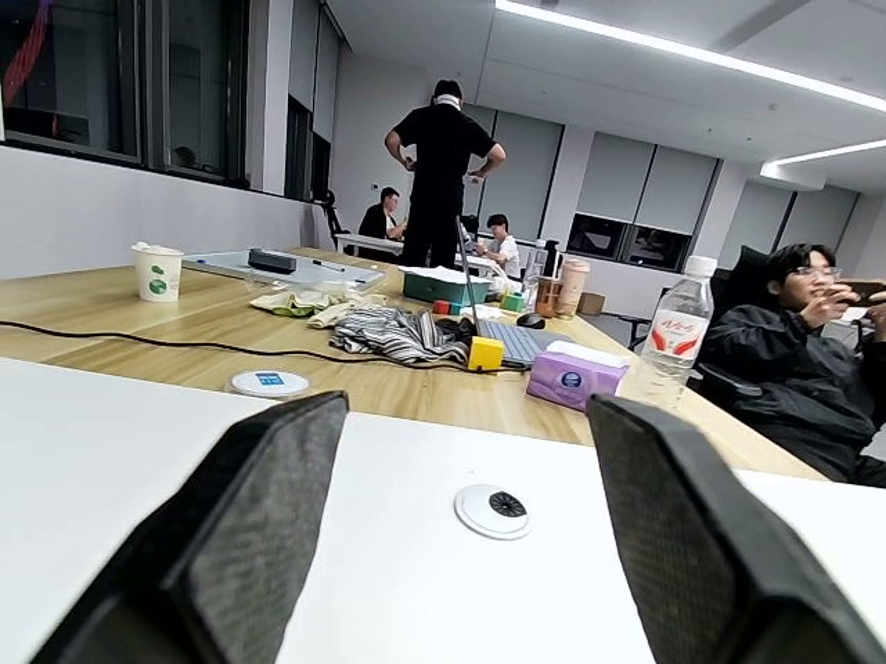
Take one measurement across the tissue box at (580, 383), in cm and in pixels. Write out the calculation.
True span ~ 11.2 cm
Edges: (531, 375), (615, 390)
Span in pixels = sqrt((615 - 531)**2 + (390 - 375)**2) = 85 px
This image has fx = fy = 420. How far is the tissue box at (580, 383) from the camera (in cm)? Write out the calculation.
Distance = focal length * true span / span in pixels = 420 * 11.2 / 85 = 55.3 cm
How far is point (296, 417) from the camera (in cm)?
7.5
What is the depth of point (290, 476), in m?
0.072
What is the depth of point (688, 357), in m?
0.531
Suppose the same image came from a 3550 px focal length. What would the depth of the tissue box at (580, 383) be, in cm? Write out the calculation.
Distance = focal length * true span / span in pixels = 3550 * 11.2 / 85 = 467.8 cm
